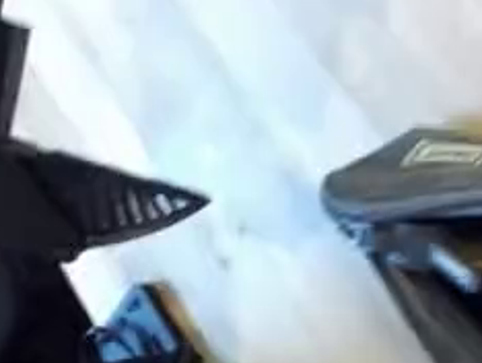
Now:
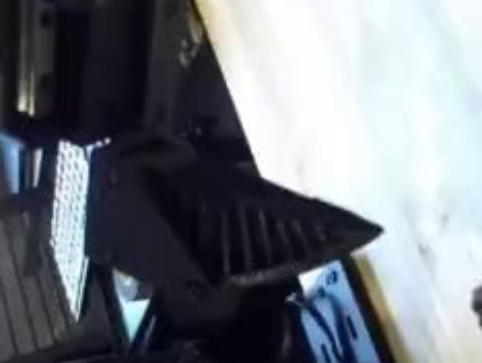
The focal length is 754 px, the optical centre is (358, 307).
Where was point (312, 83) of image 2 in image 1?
[97, 138]
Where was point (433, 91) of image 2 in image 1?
[222, 130]
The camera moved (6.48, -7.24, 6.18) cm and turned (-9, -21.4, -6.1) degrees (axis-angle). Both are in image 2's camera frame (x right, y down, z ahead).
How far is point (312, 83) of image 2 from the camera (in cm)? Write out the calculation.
In image 1: (97, 138)
Lens distortion: small
Without the rotation = (97, 138) rotated by (9, 21.4, 6.1) degrees = (408, 7)
Parallax in x = 408 - 312 = 96 px
Pixels from centre = 408 - 358 = 50 px
Depth = (focal length * move right - pixels from centre * move ahead) / parallax = (754 * 6.48 - 50 * 6.18) / 96 = (4885.92 - 309) / 96 = 4576.92 / 96 = 47.7 cm
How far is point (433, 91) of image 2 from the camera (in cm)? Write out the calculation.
In image 1: (222, 130)
Lens distortion: small
Without the rotation = (222, 130) rotated by (9, 21.4, 6.1) degrees = (535, -3)
Parallax in x = 535 - 433 = 102 px
Pixels from centre = 535 - 358 = 177 px
Depth = (focal length * move right - pixels from centre * move ahead) / parallax = (754 * 6.48 - 177 * 6.18) / 102 = (4885.92 - 1093.86) / 102 = 3792.06 / 102 = 37.2 cm
